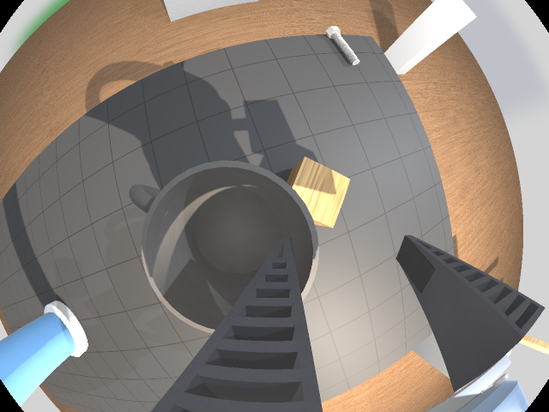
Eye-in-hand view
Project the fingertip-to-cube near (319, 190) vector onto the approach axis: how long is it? 64 millimeters
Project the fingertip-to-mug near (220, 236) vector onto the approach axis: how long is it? 73 millimeters
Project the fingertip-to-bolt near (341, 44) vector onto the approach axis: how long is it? 184 millimeters
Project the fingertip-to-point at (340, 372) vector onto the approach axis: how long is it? 6 millimeters
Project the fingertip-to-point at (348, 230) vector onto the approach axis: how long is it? 92 millimeters
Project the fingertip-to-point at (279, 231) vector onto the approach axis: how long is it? 81 millimeters
